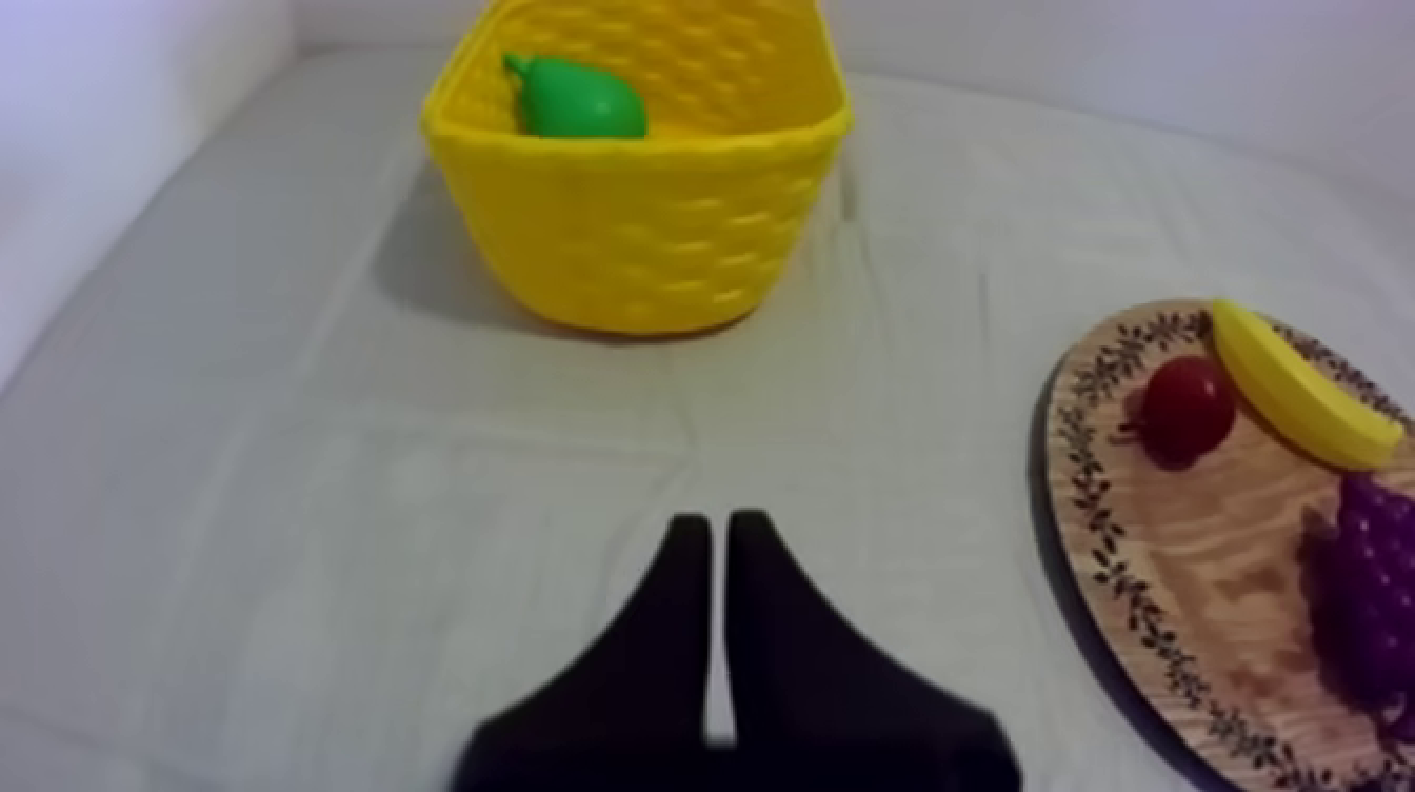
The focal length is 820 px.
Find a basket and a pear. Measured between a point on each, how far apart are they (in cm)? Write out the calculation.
Basket: at (641, 220), depth ≈ 34.1 cm
Pear: at (575, 100), depth ≈ 44.1 cm
Difference across the image ≈ 10.7 cm
Depth difference = 44.1 - 34.1 = 10.0 cm
Distance = √(difference across the image² + depth difference²) = √(10.7² + 10.0²) = 14.6 cm
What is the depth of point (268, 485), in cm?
33.6
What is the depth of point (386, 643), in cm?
29.0
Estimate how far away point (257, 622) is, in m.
0.290
